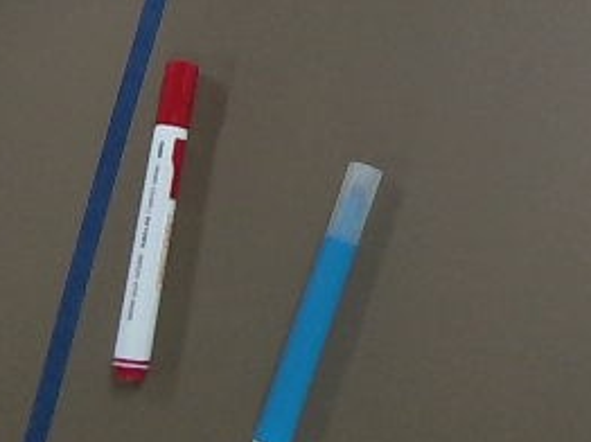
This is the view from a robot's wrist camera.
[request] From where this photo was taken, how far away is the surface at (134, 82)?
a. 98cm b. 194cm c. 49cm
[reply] c. 49cm
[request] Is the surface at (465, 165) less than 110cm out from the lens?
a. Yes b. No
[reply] a. Yes
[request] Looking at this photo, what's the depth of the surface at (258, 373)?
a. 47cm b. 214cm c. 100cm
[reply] a. 47cm
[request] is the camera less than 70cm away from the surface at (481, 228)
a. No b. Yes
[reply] b. Yes
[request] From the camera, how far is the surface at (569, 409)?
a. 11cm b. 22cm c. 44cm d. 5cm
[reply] c. 44cm
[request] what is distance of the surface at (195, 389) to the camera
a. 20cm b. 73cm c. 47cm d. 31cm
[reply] c. 47cm
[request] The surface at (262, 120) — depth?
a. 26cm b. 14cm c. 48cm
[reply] c. 48cm
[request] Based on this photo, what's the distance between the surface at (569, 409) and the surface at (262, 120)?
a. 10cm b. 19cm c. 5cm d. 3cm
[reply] b. 19cm
